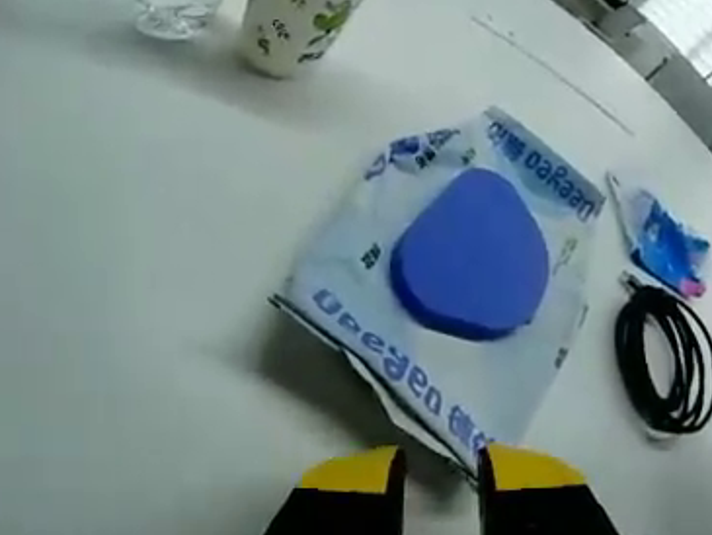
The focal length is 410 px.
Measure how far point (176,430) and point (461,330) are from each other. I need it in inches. Roughly 4.6 inches
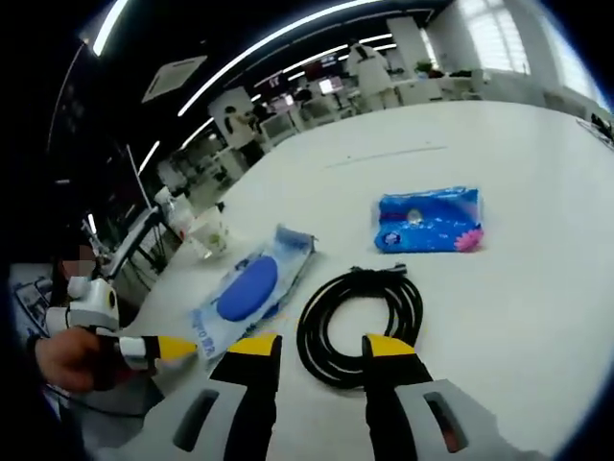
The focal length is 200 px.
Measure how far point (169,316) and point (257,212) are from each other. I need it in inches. Roughly 11.9 inches
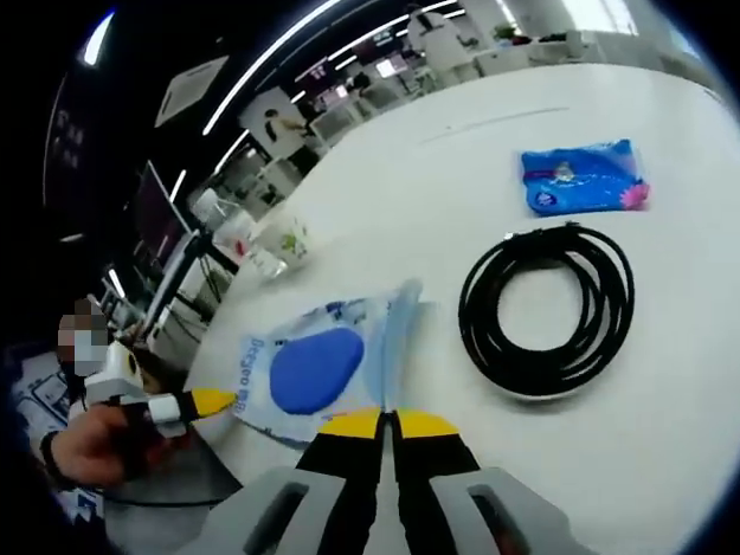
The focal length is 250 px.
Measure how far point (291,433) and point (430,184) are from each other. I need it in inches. Roughly 12.3 inches
